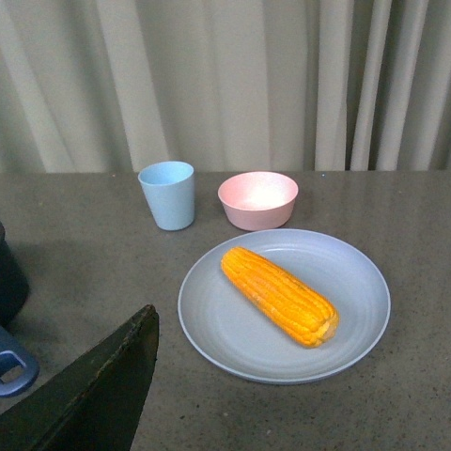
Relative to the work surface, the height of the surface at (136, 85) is 16.3cm.
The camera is 30.3cm above the work surface.
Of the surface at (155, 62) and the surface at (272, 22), the surface at (155, 62) is lower.
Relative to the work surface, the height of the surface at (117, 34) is 24.0cm.
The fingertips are 22.9cm off the work surface.
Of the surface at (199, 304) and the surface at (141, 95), the surface at (141, 95) is higher.
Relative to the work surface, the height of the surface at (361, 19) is 25.4cm.
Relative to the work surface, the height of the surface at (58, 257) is 0.0cm.
